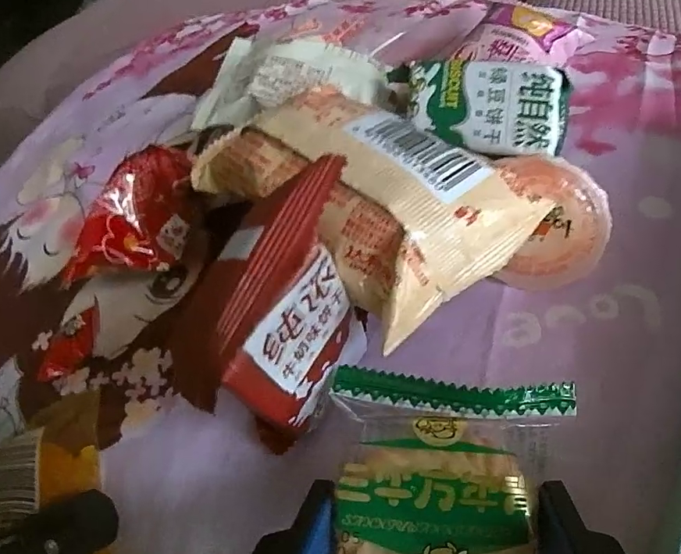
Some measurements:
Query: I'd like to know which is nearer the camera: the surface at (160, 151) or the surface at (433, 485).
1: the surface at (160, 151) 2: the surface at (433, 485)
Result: 2
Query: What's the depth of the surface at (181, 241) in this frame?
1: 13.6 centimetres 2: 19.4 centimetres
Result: 2
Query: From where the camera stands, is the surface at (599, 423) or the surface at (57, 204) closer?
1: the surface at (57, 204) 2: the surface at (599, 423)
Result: 2
